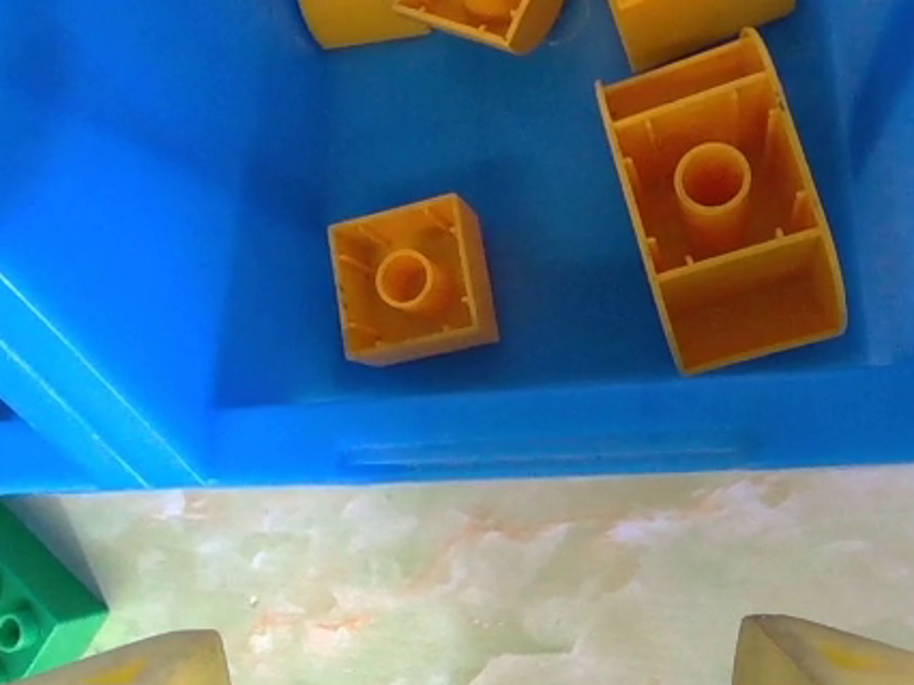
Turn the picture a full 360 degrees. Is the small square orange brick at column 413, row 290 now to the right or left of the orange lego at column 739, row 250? left
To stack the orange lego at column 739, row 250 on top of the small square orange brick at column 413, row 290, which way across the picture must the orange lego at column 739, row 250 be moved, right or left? left
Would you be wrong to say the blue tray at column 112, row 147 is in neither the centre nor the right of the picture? no
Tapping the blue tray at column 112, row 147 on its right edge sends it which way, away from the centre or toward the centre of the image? away from the centre
